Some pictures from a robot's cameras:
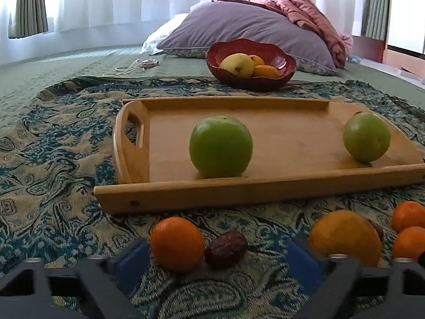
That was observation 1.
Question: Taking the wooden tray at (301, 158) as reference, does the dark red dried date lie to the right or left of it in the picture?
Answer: left

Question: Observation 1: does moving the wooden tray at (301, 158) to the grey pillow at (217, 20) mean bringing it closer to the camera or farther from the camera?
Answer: farther

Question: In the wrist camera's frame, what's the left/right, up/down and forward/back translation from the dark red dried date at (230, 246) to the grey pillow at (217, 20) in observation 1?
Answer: 0.020 m left, then 0.625 m up, then 0.838 m forward

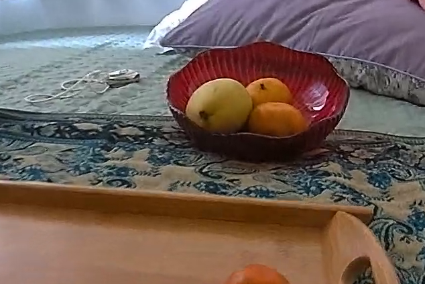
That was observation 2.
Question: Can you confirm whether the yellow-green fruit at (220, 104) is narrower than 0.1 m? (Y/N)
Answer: Y

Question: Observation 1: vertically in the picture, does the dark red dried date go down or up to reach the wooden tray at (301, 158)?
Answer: up

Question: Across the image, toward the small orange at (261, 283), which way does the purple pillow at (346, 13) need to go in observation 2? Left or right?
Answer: left

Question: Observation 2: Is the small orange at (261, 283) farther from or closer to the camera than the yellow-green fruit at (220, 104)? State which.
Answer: closer

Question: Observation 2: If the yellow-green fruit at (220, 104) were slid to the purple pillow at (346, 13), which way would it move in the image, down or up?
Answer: up

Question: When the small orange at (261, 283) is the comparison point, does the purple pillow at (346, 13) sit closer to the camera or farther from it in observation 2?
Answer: farther

